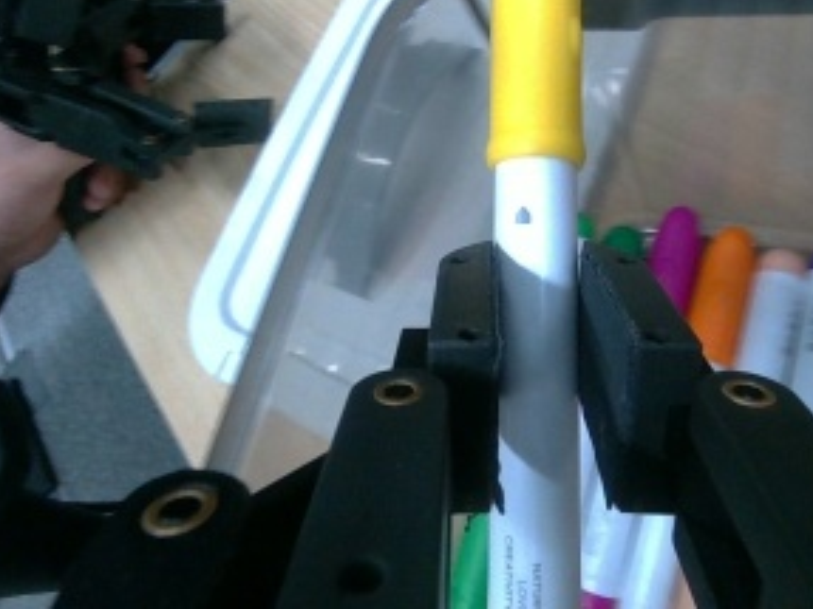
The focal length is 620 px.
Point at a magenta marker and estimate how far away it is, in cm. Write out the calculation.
Position in the image: (672, 259)
Endpoints: (649, 252), (699, 263)
Apparent size = √((699 − 649)² + (263 − 252)²) = 51 px
Physical size ≈ 1.7 cm
Depth = focal length × physical size / apparent size = 620 × 1.7 / 51 = 20.7 cm
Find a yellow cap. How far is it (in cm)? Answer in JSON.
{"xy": [536, 128], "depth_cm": 9.3}
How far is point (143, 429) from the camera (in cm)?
120.5
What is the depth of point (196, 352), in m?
0.302
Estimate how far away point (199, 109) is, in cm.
30.1
